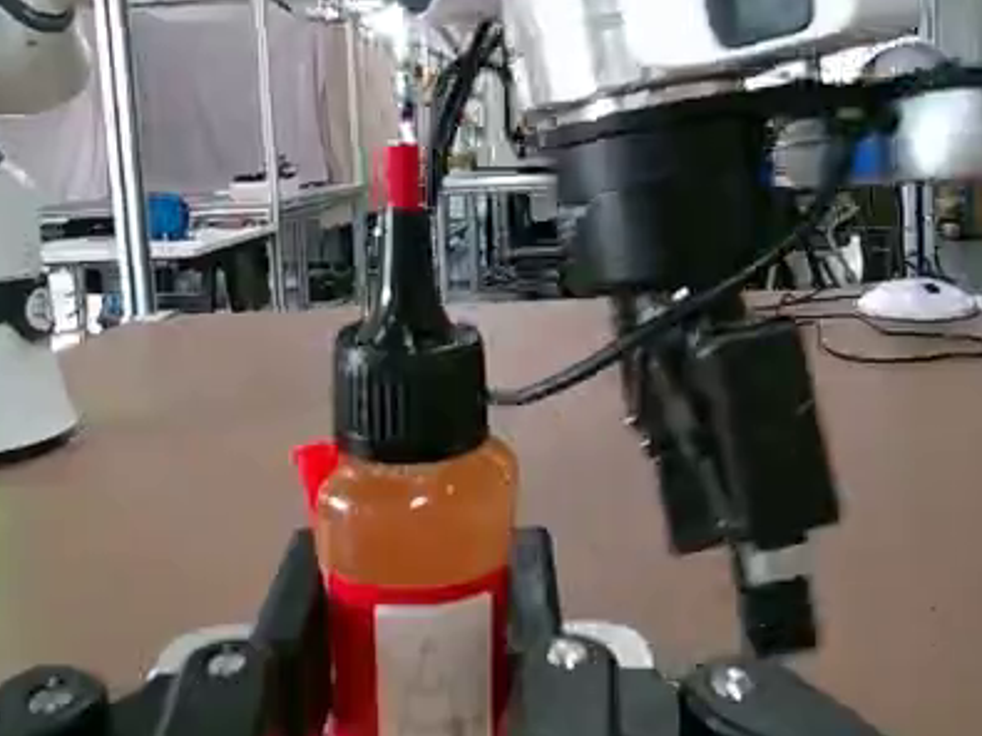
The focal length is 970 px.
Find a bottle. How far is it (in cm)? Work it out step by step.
Position in the image: (413, 513)
Endpoints: (323, 480), (514, 492)
Size in pixels = √((514 − 323)² + (492 − 480)²) = 191 px
Physical size ≈ 2.5 cm
Depth = focal length × physical size ÷ size in pixels = 970 × 2.5 ÷ 191 = 12.7 cm
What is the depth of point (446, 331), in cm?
12.7
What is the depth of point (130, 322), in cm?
144.6
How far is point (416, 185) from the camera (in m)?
0.125
